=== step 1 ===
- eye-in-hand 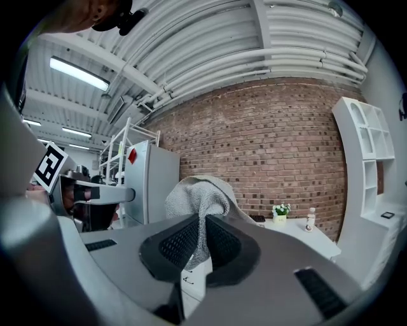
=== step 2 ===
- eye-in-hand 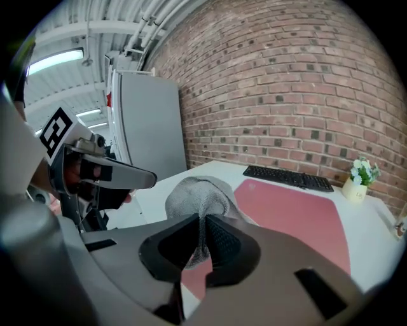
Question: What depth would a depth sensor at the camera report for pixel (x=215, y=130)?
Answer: The camera is separated from pixel (x=215, y=130) by 27.4 in.

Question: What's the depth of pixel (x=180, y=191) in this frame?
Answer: The camera is separated from pixel (x=180, y=191) by 4.9 in.

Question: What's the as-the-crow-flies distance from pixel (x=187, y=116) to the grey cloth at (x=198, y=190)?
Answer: Going straight from pixel (x=187, y=116) to the grey cloth at (x=198, y=190) covers 35.6 in.

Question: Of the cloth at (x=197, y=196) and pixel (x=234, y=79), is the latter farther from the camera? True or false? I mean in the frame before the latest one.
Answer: true

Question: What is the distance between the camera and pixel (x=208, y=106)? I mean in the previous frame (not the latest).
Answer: Pixel (x=208, y=106) appears at a camera distance of 51.3 in.

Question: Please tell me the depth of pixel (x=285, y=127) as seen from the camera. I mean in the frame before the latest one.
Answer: Relative to the camera, pixel (x=285, y=127) sits at a depth of 32.9 in.

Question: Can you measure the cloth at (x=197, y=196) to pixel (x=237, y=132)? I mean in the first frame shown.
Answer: The actual distance between the cloth at (x=197, y=196) and pixel (x=237, y=132) is close to 44.8 in.

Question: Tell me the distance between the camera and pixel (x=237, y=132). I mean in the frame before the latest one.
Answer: The distance from the camera to pixel (x=237, y=132) is 42.5 in.

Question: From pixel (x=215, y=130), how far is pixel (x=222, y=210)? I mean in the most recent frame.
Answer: The direct distance between pixel (x=215, y=130) and pixel (x=222, y=210) works out to 26.4 in.

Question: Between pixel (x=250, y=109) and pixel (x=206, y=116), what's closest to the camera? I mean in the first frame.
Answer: Comparing pixel (x=250, y=109) with pixel (x=206, y=116), the nearer to the camera is pixel (x=250, y=109).

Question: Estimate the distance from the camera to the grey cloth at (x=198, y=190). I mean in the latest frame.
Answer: The grey cloth at (x=198, y=190) has a depth from the camera of 4.6 in.

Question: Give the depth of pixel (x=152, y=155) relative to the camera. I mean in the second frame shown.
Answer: Measured from the camera, pixel (x=152, y=155) is 27.2 in away.

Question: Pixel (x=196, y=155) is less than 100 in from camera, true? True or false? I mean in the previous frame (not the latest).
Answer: true

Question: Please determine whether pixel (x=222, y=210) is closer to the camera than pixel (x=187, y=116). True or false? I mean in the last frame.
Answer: true

